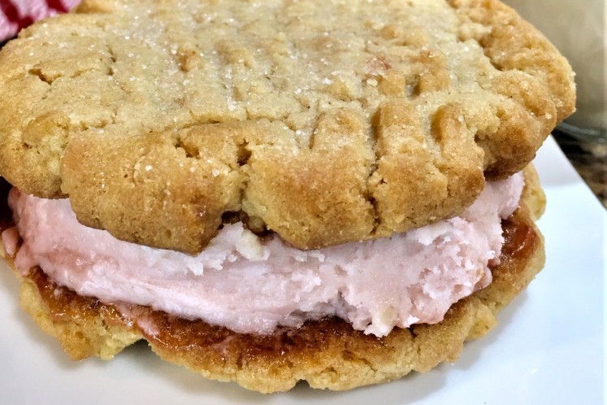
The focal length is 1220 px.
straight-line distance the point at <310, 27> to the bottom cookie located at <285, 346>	5.5 cm.
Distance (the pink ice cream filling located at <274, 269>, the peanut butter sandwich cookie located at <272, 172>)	1.7 cm.
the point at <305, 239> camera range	16.3 cm.
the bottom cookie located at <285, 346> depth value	17.2 cm.
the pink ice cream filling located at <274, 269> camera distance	17.3 cm.
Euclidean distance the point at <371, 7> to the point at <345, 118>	4.4 cm.
